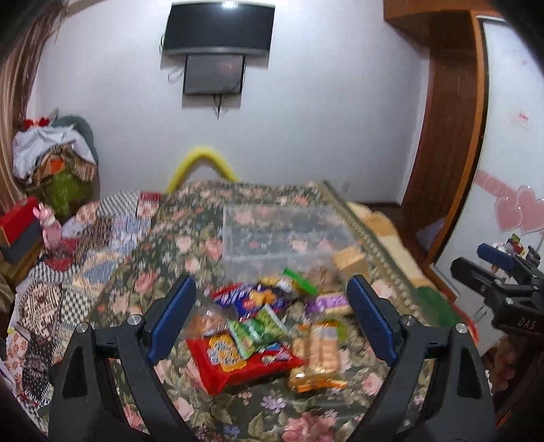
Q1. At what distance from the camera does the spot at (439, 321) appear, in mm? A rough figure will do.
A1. Somewhere near 271 mm.

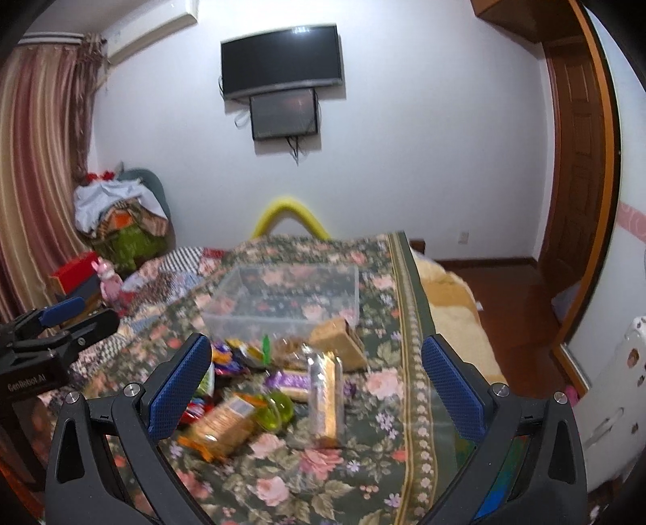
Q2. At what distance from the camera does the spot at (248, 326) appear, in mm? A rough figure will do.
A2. Somewhere near 372 mm.

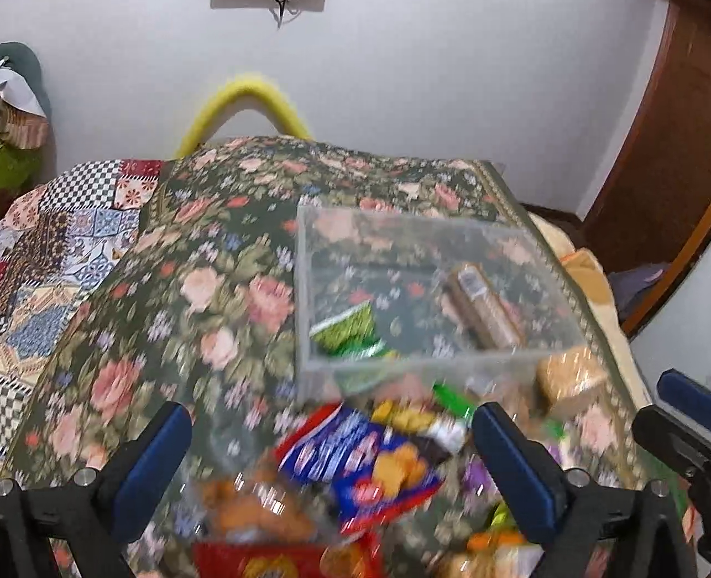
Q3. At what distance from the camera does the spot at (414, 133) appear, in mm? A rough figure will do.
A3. Somewhere near 1415 mm.

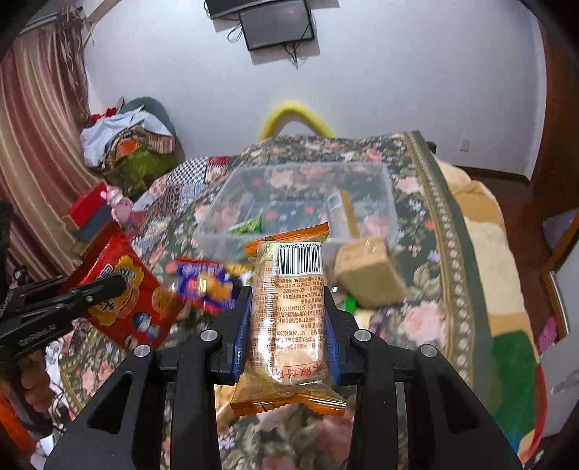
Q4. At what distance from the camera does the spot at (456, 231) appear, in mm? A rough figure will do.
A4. Somewhere near 259 mm.

